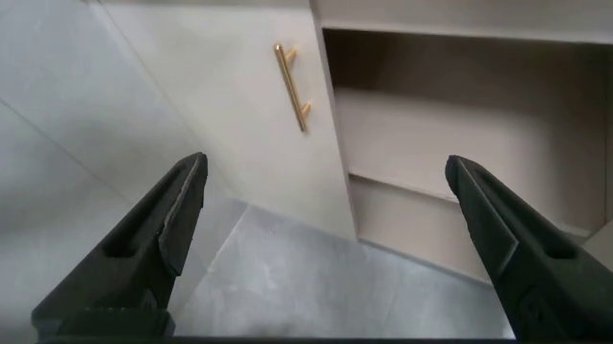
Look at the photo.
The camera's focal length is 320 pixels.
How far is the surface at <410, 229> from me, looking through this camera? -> 81.8cm.
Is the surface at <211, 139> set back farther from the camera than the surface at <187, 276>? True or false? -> False.
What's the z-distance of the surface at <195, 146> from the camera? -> 82.4cm.
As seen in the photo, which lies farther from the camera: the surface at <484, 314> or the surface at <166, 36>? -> The surface at <484, 314>.
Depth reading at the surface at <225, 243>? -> 105.2cm.
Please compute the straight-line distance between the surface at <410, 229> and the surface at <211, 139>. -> 55.5cm.
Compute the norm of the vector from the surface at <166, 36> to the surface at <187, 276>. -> 70.1cm.
